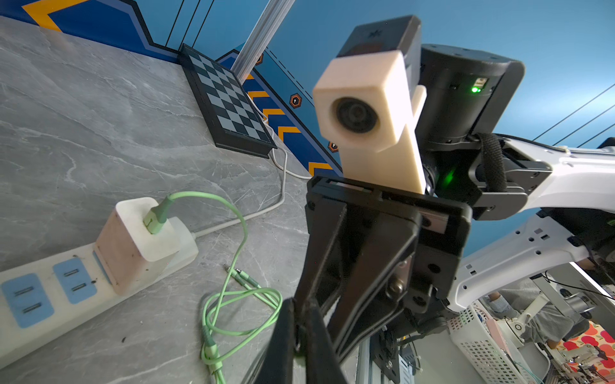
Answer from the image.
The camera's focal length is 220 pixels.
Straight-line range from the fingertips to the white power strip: 0.187 m.
